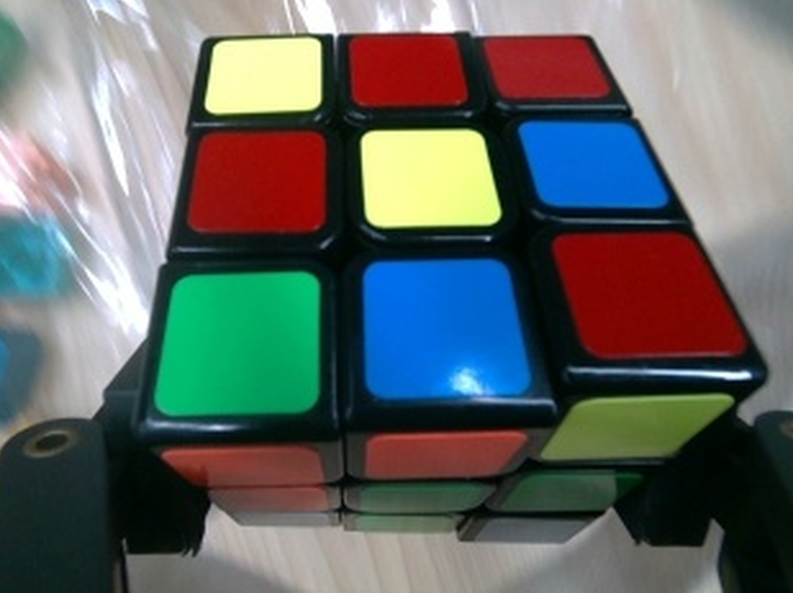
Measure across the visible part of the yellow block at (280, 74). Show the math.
True size ≈ 1.7 cm
Edges: (210, 78), (323, 73)
Apparent size = √((323 - 210)² + (78 - 73)²) = 113 px
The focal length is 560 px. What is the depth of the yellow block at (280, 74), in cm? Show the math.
Depth = focal length · true size / apparent size = 560 · 1.7 / 113 = 8.4 cm
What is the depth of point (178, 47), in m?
0.270
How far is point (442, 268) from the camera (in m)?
0.065
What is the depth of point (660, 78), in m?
0.292
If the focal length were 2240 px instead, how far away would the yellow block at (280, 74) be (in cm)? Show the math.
Depth = focal length · true size / apparent size = 2240 · 1.7 / 113 = 33.7 cm
